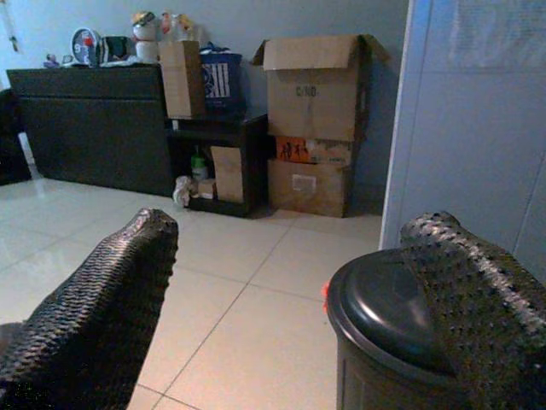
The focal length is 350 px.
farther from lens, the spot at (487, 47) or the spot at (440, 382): The spot at (487, 47).
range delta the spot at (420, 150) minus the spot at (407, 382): 337 mm.
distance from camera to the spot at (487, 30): 716 mm.
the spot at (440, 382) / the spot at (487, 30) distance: 684 mm.
